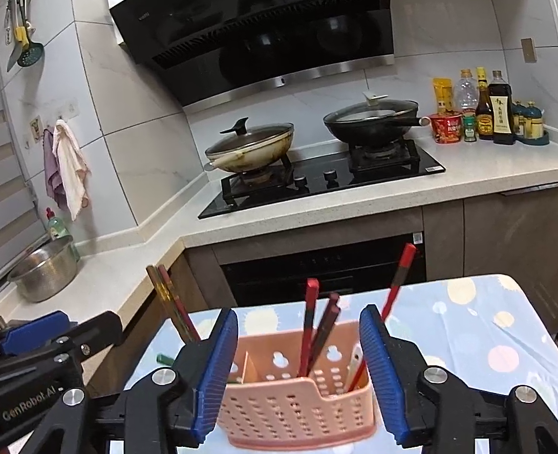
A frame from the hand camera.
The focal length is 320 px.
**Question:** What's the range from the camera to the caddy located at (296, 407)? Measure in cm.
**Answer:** approximately 26.7 cm

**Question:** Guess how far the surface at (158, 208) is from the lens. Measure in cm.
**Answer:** approximately 104.3 cm

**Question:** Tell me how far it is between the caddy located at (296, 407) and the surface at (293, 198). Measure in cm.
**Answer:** approximately 68.6 cm

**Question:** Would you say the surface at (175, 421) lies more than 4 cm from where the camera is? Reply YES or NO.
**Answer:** YES

